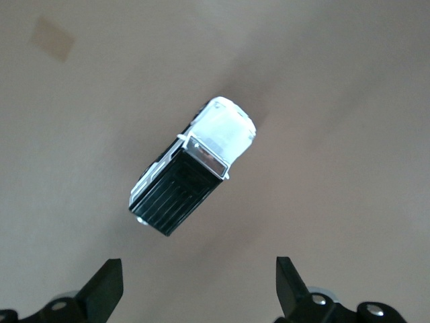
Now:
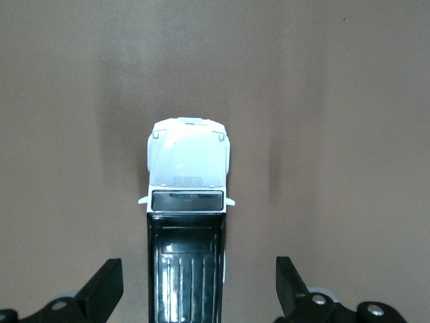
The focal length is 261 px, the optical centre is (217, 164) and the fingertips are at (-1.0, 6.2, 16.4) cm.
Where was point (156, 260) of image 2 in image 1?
[165, 176]
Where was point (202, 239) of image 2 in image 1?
[199, 184]
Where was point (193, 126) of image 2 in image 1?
[241, 117]
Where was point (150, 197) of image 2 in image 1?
[188, 138]
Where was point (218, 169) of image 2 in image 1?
[234, 152]
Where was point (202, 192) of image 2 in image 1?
[217, 158]
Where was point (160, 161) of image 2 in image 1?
[207, 123]
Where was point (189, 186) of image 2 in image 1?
[212, 149]
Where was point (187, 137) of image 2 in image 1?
[233, 121]
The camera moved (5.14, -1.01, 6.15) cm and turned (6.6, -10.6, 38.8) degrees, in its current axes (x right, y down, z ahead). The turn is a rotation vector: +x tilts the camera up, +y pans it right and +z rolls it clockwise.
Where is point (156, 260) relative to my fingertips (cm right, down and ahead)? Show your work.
Match in image 1: (165, 176)
Lens distortion: small
With the camera's turn undone = (165, 176) rotated by (-6.6, 10.6, -38.8) degrees = (239, 218)
Shift in x = 239 − 156 = 83 px
Pixels from centre = 239 − 217 = 22 px
Depth = (focal length × move right − pixels from centre × move ahead) ÷ shift = (261 × 5.14 − 22 × 6.15) ÷ 83 = (1341.54 − 135.3) ÷ 83 = 1206.24 ÷ 83 = 14.5 cm
Right of the camera = (x − centre x) × depth ÷ focal length = (156 − 217) × 14.5 ÷ 261 = -3.4 cm
Down from the camera = (y − centre y) × depth ÷ focal length = (260 − 164) × 14.5 ÷ 261 = 5.3 cm
From the fingertips = (right, down, depth) − fingertips = (-3.4, 5.3, 14.5) − (-1.0, 6.2, 16.4) = (-2.4, -0.9, -1.9) cm
Between the fingers? maybe
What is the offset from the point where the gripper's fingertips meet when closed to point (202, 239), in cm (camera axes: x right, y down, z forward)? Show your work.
Match in image 1: (199, 184)
Lens distortion: small
With the camera's turn undone = (199, 184) rotated by (-6.6, 10.6, -38.8) degrees = (271, 204)
Shift in x = 271 − 202 = 69 px
Pixels from centre = 271 − 217 = 54 px
Depth = (focal length × move right − pixels from centre × move ahead) ÷ shift = (261 × 5.14 − 54 × 6.15) ÷ 69 = (1341.54 − 332.1) ÷ 69 = 1009.44 ÷ 69 = 14.6 cm
Right of the camera = (x − centre x) × depth ÷ focal length = (202 − 217) × 14.6 ÷ 261 = -0.8 cm
Down from the camera = (y − centre y) × depth ÷ focal length = (239 − 164) × 14.6 ÷ 261 = 4.2 cm
From the fingertips = (right, down, depth) − fingertips = (-0.8, 4.2, 14.6) − (-1.0, 6.2, 16.4) = (0.2, -2.0, -1.8) cm
Between the fingers? no
